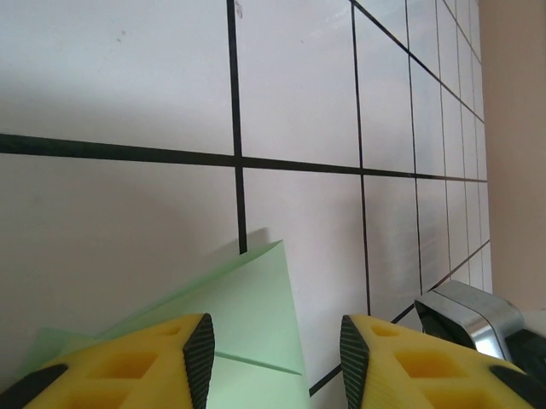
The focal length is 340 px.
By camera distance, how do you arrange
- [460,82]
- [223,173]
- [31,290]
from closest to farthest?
[31,290]
[223,173]
[460,82]

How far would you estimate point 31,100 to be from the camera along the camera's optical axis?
7.2 centimetres

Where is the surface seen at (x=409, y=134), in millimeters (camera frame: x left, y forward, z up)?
(-108, 264, 57)

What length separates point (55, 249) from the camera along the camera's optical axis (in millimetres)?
75

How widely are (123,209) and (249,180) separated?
49mm

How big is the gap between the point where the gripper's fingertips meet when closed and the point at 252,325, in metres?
0.030

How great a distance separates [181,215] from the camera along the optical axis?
0.330 feet

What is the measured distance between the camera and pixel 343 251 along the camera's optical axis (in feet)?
0.575

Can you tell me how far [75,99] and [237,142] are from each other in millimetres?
53

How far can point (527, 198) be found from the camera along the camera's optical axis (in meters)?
0.592

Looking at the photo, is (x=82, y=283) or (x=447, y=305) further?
(x=447, y=305)

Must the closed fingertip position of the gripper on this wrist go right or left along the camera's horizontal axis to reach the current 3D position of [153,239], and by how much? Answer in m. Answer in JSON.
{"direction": "left", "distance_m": 0.034}

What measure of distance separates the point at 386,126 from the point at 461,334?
0.467ft

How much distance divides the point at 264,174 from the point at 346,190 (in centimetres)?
6.7

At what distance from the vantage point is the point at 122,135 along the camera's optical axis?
0.088 metres

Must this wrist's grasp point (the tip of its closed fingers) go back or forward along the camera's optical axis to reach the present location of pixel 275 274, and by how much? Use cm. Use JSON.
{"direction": "forward", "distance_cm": 3.9}

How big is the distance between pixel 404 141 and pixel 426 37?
13.0 centimetres

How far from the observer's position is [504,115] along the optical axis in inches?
23.89

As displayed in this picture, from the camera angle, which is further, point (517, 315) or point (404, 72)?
point (404, 72)

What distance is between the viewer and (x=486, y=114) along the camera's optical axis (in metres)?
0.621

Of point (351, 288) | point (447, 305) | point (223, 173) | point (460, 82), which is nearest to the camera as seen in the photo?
point (223, 173)

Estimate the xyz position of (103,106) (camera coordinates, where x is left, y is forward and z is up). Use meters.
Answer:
(0.042, 0.084, 0.025)

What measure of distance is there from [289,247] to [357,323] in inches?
2.39

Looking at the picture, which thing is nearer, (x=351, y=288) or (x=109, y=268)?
(x=109, y=268)

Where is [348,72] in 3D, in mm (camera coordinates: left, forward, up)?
(-43, 188, 75)

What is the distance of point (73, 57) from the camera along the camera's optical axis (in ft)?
0.260

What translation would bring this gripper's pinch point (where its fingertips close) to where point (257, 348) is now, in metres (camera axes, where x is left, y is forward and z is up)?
(0.007, 0.028, -0.018)
